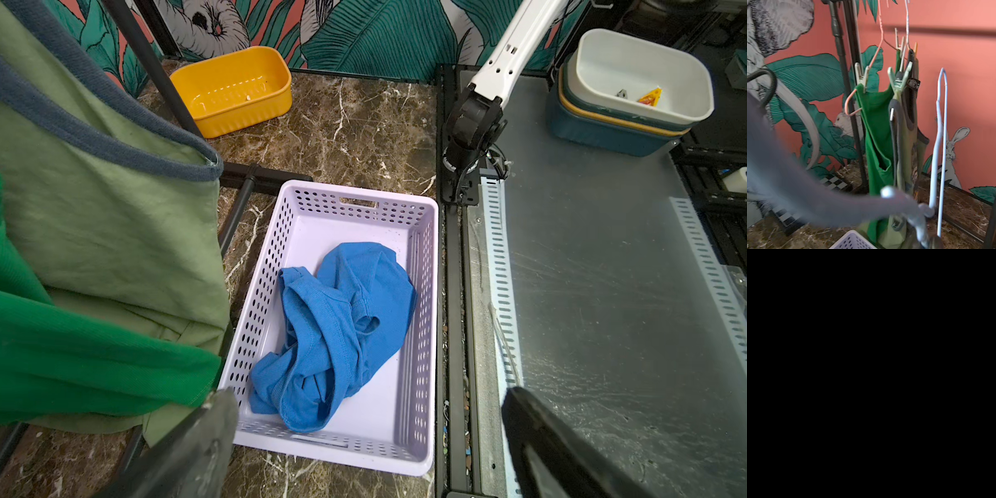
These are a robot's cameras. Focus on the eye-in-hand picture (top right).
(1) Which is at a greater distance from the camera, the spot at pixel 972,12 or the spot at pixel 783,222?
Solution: spot at pixel 783,222
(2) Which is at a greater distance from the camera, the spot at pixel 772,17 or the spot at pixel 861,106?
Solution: spot at pixel 772,17
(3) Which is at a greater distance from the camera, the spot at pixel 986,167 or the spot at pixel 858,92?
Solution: spot at pixel 986,167
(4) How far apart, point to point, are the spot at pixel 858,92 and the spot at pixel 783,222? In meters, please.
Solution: 0.620
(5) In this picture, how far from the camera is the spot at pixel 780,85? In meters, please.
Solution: 0.854
